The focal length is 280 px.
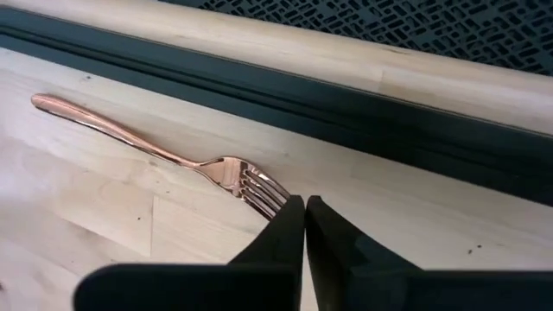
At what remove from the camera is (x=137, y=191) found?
0.548 feet

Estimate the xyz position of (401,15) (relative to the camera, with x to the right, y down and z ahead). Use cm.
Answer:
(5.1, -5.9, 11.5)

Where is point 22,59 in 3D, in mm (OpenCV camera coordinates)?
(-154, -59, 168)

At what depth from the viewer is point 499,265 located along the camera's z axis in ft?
0.363

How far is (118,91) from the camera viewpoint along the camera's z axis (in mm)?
150

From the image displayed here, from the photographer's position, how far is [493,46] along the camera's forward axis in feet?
0.351

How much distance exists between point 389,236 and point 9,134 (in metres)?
0.252

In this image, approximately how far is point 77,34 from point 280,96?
101mm

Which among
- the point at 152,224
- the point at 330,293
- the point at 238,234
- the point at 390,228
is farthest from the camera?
the point at 152,224

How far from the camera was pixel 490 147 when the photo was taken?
0.284 ft

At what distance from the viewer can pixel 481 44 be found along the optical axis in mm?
108

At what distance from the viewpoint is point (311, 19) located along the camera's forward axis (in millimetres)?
126

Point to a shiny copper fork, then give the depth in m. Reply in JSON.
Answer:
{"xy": [173, 160], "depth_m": 0.150}

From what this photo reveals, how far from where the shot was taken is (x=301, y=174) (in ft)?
0.421

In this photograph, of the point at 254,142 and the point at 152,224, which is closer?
the point at 254,142

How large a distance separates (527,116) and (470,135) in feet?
0.066

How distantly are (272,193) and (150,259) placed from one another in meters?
0.104

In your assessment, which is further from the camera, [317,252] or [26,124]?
[26,124]
